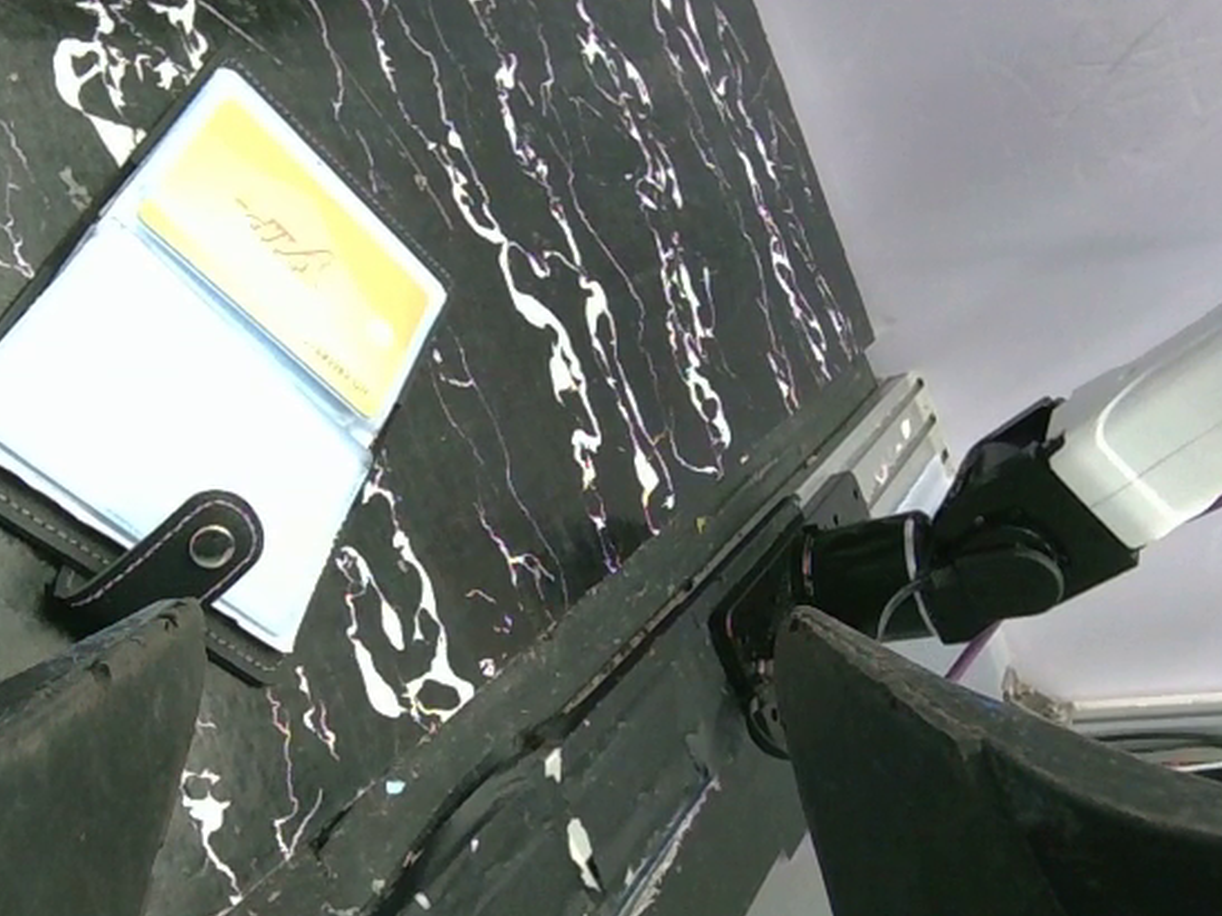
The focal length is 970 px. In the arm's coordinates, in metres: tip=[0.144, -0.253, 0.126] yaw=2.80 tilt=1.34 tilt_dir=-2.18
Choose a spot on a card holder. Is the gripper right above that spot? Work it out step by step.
Card holder: pixel (199, 548)
Going straight down, the gripper lands at: (116, 702)
Error right in the image ≈ -0.003 m
Error up in the image ≈ 0.029 m
Image right, in the arm's axes = (cos(yaw), sin(yaw)) = (cos(2.80), sin(2.80)) = (-0.942, 0.335)
Image up, in the arm's axes = (-sin(yaw), cos(yaw)) = (-0.335, -0.942)
Move = error right × image right + error up × image up = -0.003 × (-0.942, 0.335) + 0.029 × (-0.335, -0.942) = (-0.007, -0.028) m
Goal = tip + move = (0.144, -0.253) + (-0.007, -0.028) = (0.137, -0.281) m
Length of the move = √((-0.007)² + (-0.028)²) = 0.029 m
Lined up (within 0.02 m)? 0.029 ≥ 0.02, so no
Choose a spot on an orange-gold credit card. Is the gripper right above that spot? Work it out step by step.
Orange-gold credit card: pixel (251, 211)
Going straight down, the gripper lands at: (116, 702)
Error right in the image ≈ 0.014 m
Error up in the image ≈ 0.137 m
Image right, in the arm's axes = (cos(yaw), sin(yaw)) = (cos(2.80), sin(2.80)) = (-0.942, 0.335)
Image up, in the arm's axes = (-sin(yaw), cos(yaw)) = (-0.335, -0.942)
Move = error right × image right + error up × image up = 0.014 × (-0.942, 0.335) + 0.137 × (-0.335, -0.942) = (-0.059, -0.124) m
Goal = tip + move = (0.144, -0.253) + (-0.059, -0.124) = (0.085, -0.377) m
Length of the move = √((-0.059)² + (-0.124)²) = 0.137 m
Lined up (within 0.02 m)? 0.137 ≥ 0.02, so no
